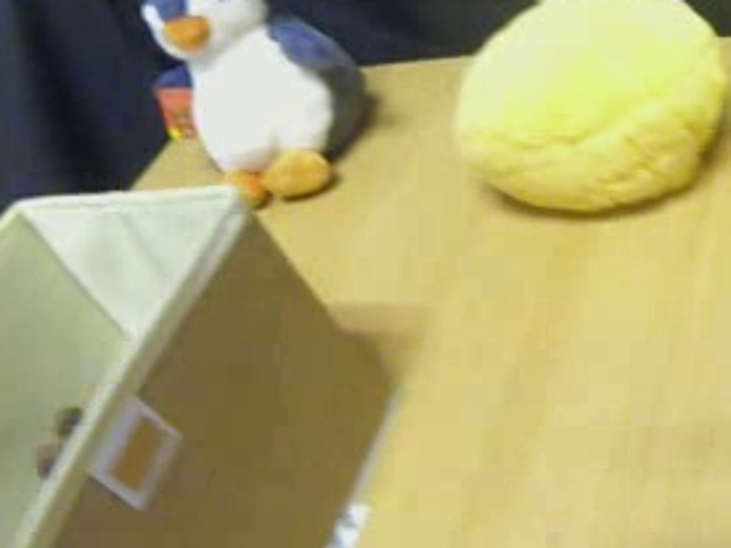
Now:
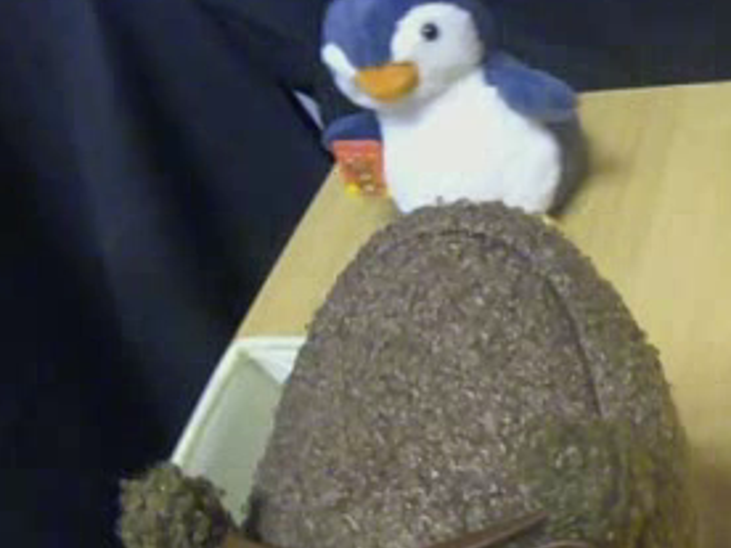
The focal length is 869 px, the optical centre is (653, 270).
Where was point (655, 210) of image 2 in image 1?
[416, 151]
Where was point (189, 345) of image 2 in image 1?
hidden
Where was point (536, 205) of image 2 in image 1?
[305, 142]
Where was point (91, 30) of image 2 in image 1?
[7, 5]
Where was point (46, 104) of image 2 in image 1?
out of view
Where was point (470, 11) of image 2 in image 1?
out of view
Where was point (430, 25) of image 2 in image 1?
out of view
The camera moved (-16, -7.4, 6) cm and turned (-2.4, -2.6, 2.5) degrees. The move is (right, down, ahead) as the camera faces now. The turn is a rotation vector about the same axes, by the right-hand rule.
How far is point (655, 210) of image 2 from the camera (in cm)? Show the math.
Match in image 1: (416, 151)
Lens distortion: too large to triangulate
Depth ≈ 57.5 cm
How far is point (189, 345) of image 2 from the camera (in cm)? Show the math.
Match in image 1: hidden, so can't triangulate
Depth ≈ 89.2 cm
